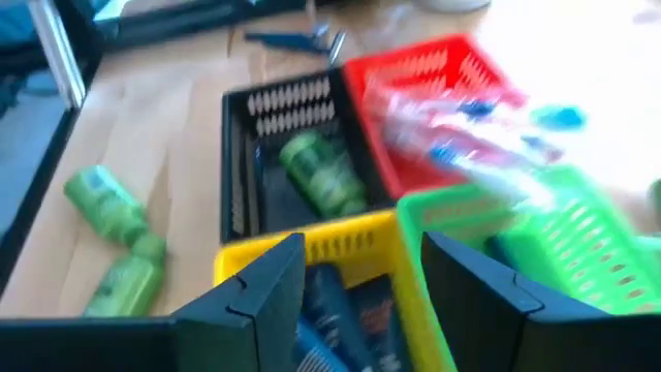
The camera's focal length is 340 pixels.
the red basket at pixel x=414, y=67 in-plane gripper correction ... 6.0 cm to the right; 5.0 cm up.
left/right shift for the black basket at pixel x=240, y=155 ... 9.1 cm to the left.
the black basket at pixel x=240, y=155 ahead of fingertips along the approach axis ... 17.0 cm.
fingertips to the green bottle at pixel x=322, y=172 ... 16.0 cm.
